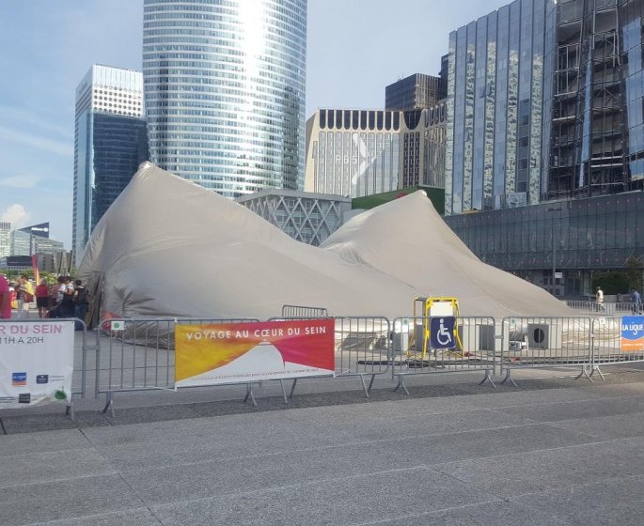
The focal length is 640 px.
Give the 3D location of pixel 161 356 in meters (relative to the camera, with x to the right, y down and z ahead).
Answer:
(-3.63, 2.11, 14.53)

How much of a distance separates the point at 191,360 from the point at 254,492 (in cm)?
380

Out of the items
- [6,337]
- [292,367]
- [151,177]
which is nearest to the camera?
[6,337]

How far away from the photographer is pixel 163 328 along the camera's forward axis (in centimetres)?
1498

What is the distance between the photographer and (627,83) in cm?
6544

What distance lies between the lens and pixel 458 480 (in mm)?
6066

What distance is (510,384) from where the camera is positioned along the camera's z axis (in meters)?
12.0

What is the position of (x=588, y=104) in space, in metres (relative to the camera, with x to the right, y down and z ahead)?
(29.21, -17.39, 70.62)

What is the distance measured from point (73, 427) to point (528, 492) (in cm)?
546

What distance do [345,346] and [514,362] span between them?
12.7 ft

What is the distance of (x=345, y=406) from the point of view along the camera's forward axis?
9742 millimetres

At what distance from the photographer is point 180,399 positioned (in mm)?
10016

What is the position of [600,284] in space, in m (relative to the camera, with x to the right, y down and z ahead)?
(23.69, 1.80, 54.75)

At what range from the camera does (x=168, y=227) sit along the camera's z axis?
66.0 ft

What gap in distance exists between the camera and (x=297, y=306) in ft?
53.9

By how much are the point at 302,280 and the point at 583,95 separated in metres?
64.9

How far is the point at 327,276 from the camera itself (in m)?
18.9

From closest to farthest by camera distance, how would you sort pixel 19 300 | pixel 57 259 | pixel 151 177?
pixel 151 177
pixel 19 300
pixel 57 259

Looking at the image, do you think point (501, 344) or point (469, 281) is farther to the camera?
point (469, 281)

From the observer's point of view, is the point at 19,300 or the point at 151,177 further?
the point at 19,300

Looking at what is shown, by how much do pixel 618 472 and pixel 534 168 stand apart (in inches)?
3081

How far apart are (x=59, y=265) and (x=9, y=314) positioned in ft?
98.1

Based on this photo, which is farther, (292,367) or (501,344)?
(501,344)
